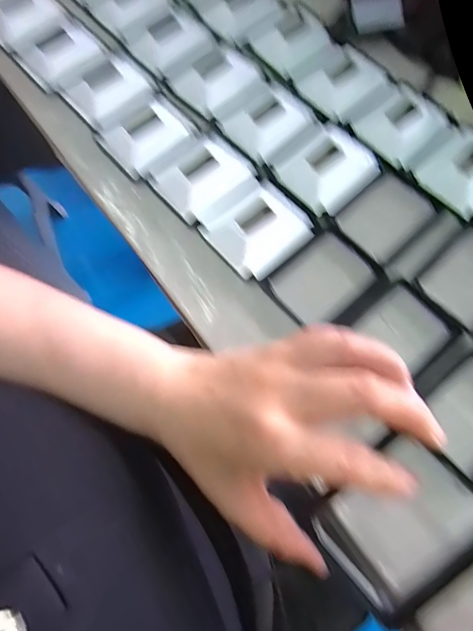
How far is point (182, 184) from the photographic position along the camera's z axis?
0.332 metres

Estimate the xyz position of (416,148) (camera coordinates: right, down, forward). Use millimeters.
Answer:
(156, -144, 344)

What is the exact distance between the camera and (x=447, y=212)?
1.084 feet

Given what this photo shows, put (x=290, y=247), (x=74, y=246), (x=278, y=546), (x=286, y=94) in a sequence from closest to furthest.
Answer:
1. (x=278, y=546)
2. (x=290, y=247)
3. (x=286, y=94)
4. (x=74, y=246)

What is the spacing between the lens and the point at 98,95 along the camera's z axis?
365 mm

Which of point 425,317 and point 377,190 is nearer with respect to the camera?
point 425,317

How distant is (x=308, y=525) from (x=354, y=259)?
0.199m

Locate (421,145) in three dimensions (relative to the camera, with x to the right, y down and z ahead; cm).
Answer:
(16.0, -14.7, 34.4)

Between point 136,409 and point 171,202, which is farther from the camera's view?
point 171,202

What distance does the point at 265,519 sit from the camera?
0.196 metres

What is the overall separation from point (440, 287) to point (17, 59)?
0.450 meters

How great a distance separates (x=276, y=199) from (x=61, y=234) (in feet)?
3.482

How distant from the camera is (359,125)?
356mm

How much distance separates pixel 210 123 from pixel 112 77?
0.102 metres

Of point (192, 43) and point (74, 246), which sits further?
point (74, 246)

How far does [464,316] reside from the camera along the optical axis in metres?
0.299

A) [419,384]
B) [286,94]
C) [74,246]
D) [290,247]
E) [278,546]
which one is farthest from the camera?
[74,246]

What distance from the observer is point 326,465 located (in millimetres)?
169

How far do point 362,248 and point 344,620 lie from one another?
35.3 centimetres

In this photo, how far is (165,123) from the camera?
356 millimetres

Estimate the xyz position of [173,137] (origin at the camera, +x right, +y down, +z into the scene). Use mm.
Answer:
(-56, -159, 353)

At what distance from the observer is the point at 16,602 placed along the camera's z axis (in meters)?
0.131
